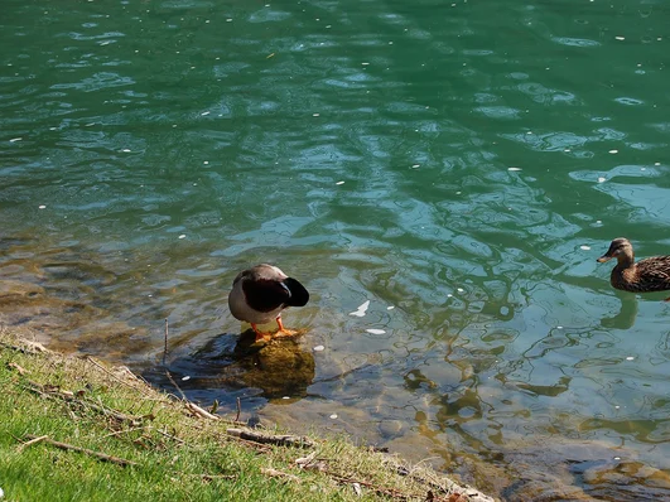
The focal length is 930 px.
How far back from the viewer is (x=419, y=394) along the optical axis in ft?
28.5

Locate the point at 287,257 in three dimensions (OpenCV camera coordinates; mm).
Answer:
(-599, 87, 11626)

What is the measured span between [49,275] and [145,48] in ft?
34.5

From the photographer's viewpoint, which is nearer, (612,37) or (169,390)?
(169,390)

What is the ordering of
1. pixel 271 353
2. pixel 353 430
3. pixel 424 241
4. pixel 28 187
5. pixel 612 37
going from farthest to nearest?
1. pixel 612 37
2. pixel 28 187
3. pixel 424 241
4. pixel 271 353
5. pixel 353 430

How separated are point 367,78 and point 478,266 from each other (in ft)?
25.4

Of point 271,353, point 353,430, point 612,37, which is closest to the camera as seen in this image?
point 353,430

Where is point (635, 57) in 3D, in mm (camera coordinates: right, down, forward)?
(5740, -3702, 17693)

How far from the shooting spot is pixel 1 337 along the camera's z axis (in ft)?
27.5

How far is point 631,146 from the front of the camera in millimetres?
14091

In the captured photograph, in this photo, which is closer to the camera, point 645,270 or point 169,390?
point 169,390

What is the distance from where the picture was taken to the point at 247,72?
1870cm

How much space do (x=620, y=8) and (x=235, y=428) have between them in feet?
54.7

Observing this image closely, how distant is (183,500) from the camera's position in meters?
5.13

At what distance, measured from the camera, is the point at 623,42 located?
18.5 m

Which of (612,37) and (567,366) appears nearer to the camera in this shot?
(567,366)

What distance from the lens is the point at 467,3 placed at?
22351mm

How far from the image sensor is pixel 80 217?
513 inches

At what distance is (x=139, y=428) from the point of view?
6256 mm

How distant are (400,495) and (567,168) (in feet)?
27.7

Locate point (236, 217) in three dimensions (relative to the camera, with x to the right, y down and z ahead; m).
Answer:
(-1.35, -0.46, 12.80)

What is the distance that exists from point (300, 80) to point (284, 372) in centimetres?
1001

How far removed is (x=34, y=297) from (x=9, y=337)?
86.1 inches
